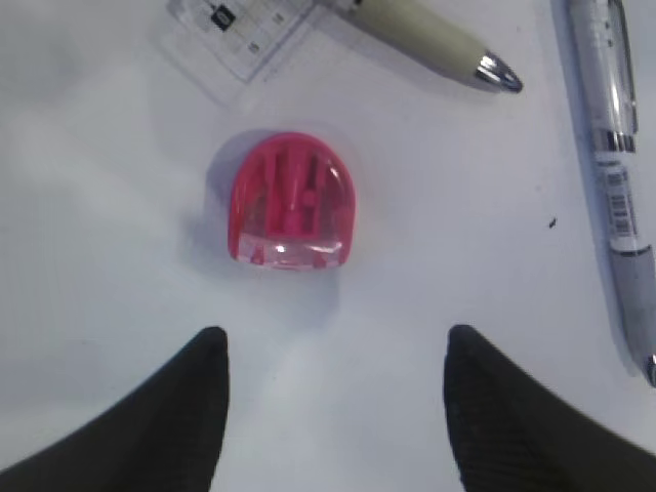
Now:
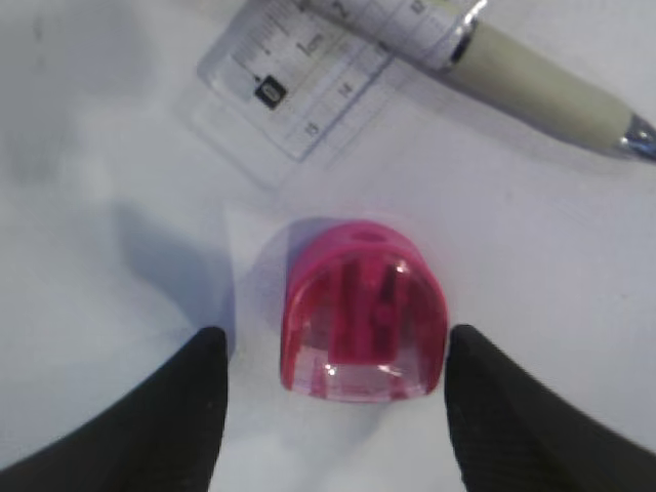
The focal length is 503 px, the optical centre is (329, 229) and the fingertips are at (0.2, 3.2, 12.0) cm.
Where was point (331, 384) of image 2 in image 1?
[268, 255]
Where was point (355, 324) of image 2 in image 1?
[285, 206]
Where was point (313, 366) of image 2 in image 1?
[253, 241]
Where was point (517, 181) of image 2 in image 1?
[409, 105]
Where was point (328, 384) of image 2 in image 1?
[266, 255]
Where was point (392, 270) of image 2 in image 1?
[314, 160]
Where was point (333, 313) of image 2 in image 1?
[268, 196]
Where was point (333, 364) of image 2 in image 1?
[269, 239]
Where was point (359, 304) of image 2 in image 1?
[288, 188]
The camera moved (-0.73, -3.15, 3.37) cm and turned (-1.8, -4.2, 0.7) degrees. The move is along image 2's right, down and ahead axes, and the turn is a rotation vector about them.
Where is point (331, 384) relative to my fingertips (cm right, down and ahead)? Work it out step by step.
Same point in image 1: (268, 255)
Lens distortion: small
Corrected for the turn = (268, 255) rotated by (1.8, 4.2, -0.7) degrees = (305, 240)
Shift in y = 240 - 384 = -144 px
Pixels from centre = 240 - 229 = 11 px
Depth = (focal length × move down - pixels from centre × move ahead) / shift = (503 × (-3.15) - 11 × 3.37) / (-144) = (-1584.45 - 37.07) / (-144) = -1621.52 / (-144) = 11.3 cm
Right of the camera = (x - centre x) × depth / focal length = (331 - 329) × 11.3 / 503 = 0.0 cm
Down from the camera = (y - centre y) × depth / focal length = (384 - 229) × 11.3 / 503 = 3.5 cm
Offset = (right, down, depth) - fingertips = (0.0, 3.5, 11.3) - (0.2, 3.2, 12.0) = (-0.2, 0.3, -0.7) cm
Between the fingers? yes
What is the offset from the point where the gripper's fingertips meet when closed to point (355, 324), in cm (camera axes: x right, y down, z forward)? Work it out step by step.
Same point in image 1: (285, 206)
Lens distortion: small
Corrected for the turn = (285, 206) rotated by (1.8, 4.2, -0.7) degrees = (322, 191)
Shift in y = 191 - 324 = -133 px
Pixels from centre = 191 - 229 = -38 px
Depth = (focal length × move down - pixels from centre × move ahead) / shift = (503 × (-3.15) - (-38) × 3.37) / (-133) = (-1584.45 - (-128.06)) / (-133) = -1456.39 / (-133) = 11.0 cm
Right of the camera = (x - centre x) × depth / focal length = (355 - 329) × 11.0 / 503 = 0.6 cm
Down from the camera = (y - centre y) × depth / focal length = (324 - 229) × 11.0 / 503 = 2.1 cm
Offset = (right, down, depth) - fingertips = (0.6, 2.1, 11.0) - (0.2, 3.2, 12.0) = (0.4, -1.1, -1.0) cm
Between the fingers? maybe
